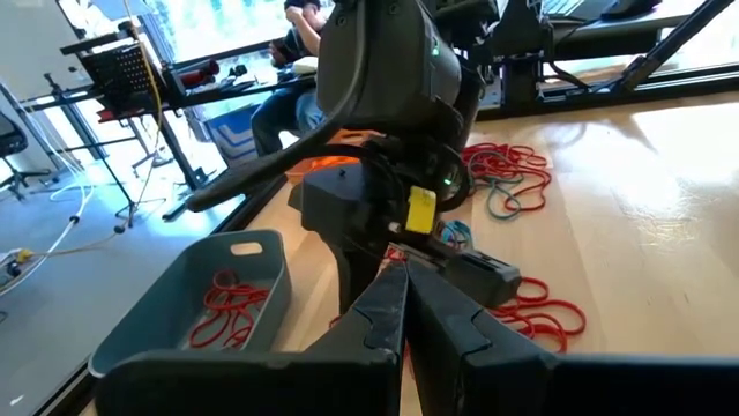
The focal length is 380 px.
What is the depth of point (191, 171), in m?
2.75
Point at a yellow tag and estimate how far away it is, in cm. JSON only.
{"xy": [419, 224], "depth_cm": 21.9}
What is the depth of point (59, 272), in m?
2.26
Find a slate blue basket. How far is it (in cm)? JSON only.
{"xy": [157, 324], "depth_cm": 31.4}
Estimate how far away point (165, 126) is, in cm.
242.7
